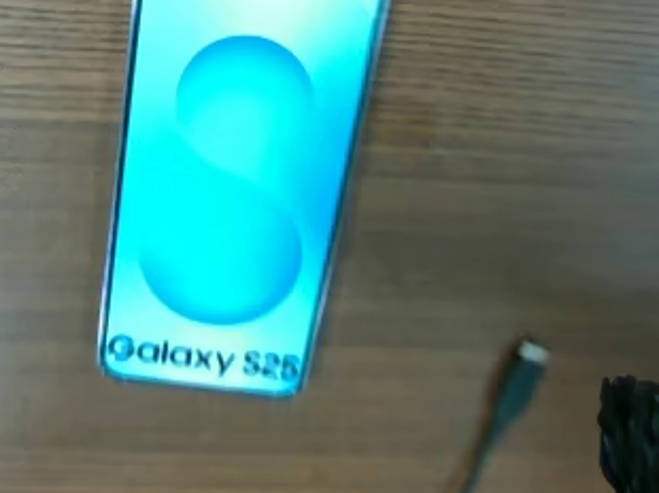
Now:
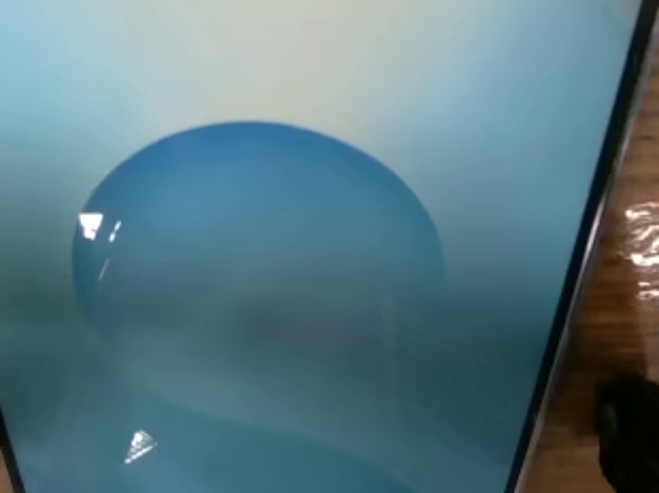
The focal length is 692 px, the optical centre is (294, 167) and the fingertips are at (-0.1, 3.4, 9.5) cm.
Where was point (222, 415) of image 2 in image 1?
[214, 163]
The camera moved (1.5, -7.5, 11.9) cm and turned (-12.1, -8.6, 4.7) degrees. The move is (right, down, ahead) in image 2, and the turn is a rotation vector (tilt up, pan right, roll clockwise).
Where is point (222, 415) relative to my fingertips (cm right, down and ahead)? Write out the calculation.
Match in image 1: (214, 163)
Lens distortion: small
Corrected for the turn = (214, 163) rotated by (12.1, 8.6, -4.7) degrees = (312, 17)
Disparity in y = 17 - 415 = -398 px
Pixels from centre = 17 - 167 = -150 px
Depth = (focal length × move down - pixels from centre × move ahead) / disparity = (692 × (-7.5) - (-150) × 11.9) / (-398) = (-5190 - (-1785)) / (-398) = -3405 / (-398) = 8.6 cm
Right of the camera = (x - centre x) × depth / focal length = (222 - 294) × 8.6 / 692 = -0.9 cm
Down from the camera = (y - centre y) × depth / focal length = (415 - 167) × 8.6 / 692 = 3.1 cm
Offset = (right, down, depth) - fingertips = (-0.9, 3.1, 8.6) - (-0.1, 3.4, 9.5) = (-0.8, -0.3, -0.9) cm
Is that point where the fingertips would close? yes
